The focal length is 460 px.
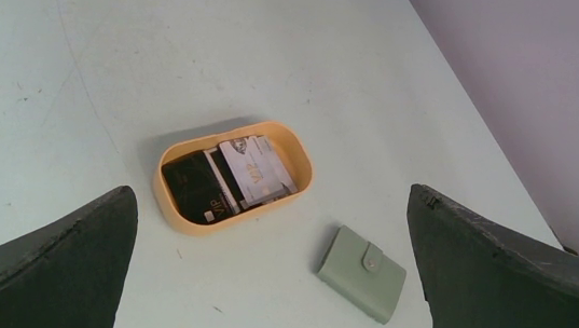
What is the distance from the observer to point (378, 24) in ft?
2.82

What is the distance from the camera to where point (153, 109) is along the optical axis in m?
0.56

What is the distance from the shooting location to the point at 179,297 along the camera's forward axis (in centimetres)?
48.3

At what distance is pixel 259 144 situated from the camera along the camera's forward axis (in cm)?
59.0

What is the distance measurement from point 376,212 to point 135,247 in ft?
1.08

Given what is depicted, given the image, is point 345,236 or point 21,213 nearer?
point 21,213

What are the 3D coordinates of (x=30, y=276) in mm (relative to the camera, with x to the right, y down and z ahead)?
(-48, 21, 84)

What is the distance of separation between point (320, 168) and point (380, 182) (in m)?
0.10

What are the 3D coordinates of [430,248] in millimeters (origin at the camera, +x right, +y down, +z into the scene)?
(39, 23, 130)

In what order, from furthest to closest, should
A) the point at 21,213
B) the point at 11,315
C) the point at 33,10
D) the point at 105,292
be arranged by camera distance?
the point at 33,10 → the point at 21,213 → the point at 105,292 → the point at 11,315

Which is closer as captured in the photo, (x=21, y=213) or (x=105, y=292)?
(x=105, y=292)

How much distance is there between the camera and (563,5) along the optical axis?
0.78m

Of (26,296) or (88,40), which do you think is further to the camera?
(88,40)

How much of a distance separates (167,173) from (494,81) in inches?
26.98

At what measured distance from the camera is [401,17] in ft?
2.96

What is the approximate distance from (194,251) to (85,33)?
0.31 m

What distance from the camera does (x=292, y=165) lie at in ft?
1.97

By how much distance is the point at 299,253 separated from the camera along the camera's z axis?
1.867ft

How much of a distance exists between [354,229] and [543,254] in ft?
1.76

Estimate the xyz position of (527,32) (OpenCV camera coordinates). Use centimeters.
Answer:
(43.3, -23.9, 83.8)

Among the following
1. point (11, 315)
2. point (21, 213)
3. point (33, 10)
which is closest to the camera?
point (11, 315)

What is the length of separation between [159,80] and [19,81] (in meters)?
0.16

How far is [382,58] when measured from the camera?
0.81 m
